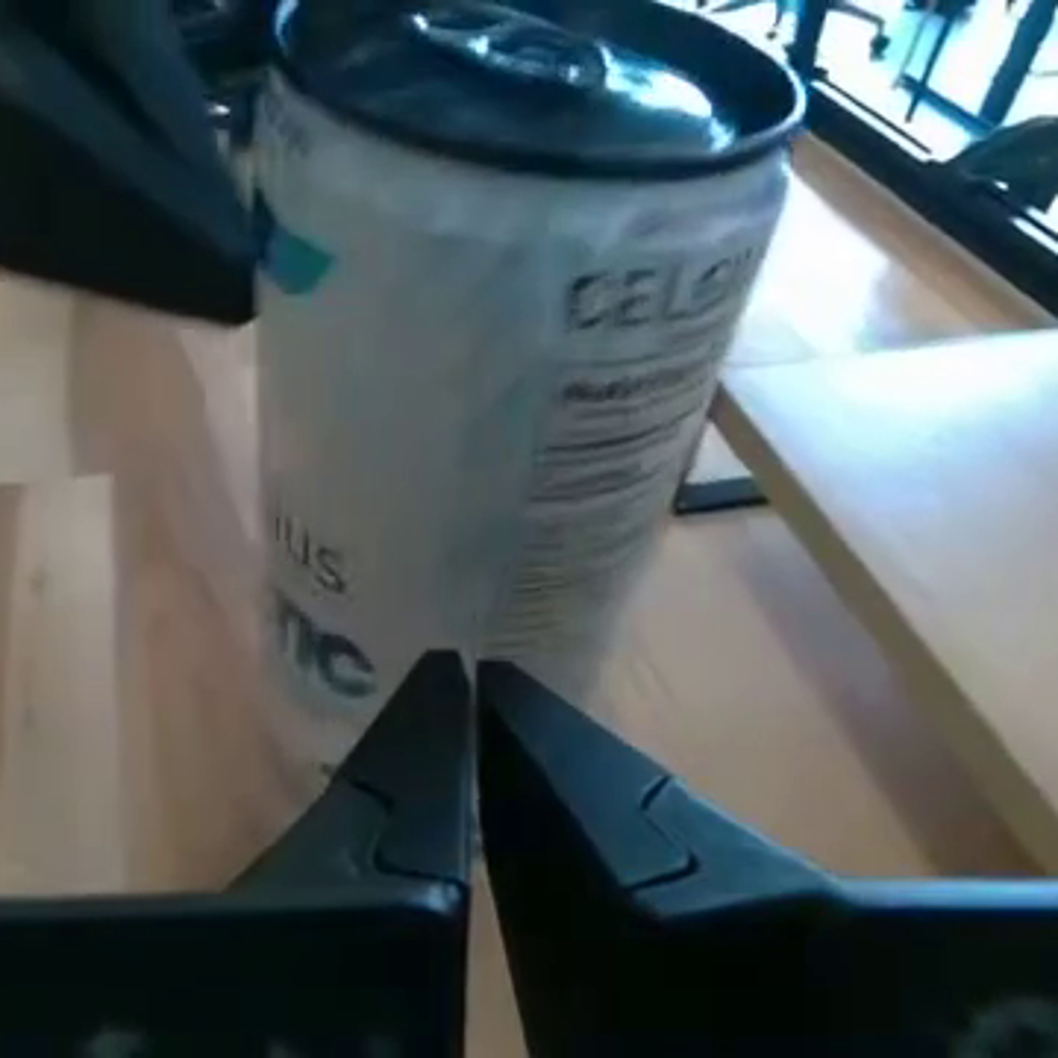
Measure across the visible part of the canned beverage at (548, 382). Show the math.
Actual size ≈ 5.9 cm
Edge pixels: (260, 382), (715, 382)
Size in pixels = 715 - 260 = 455 px
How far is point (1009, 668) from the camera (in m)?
0.187
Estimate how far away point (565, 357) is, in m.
0.107
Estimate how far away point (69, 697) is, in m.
0.224
